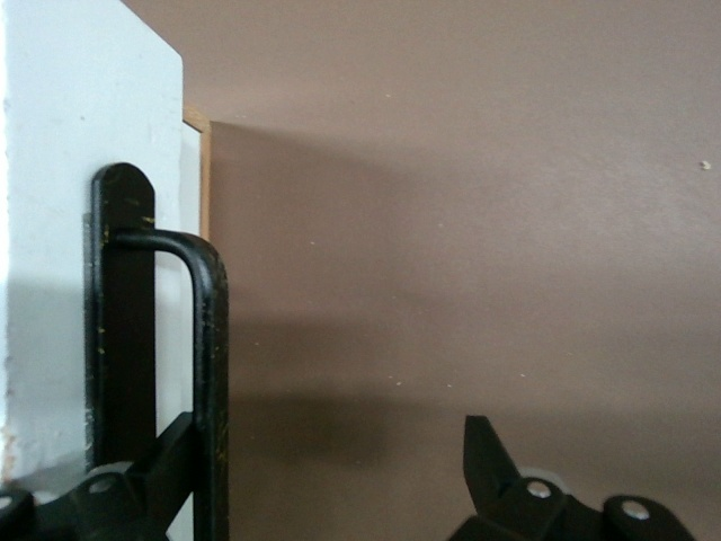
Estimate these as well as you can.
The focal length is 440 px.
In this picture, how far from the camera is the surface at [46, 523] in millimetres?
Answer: 101
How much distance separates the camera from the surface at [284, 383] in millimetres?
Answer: 293
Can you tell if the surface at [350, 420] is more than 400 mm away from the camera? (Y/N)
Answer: N
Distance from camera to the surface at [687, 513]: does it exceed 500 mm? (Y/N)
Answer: N
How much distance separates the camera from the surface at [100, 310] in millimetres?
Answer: 137
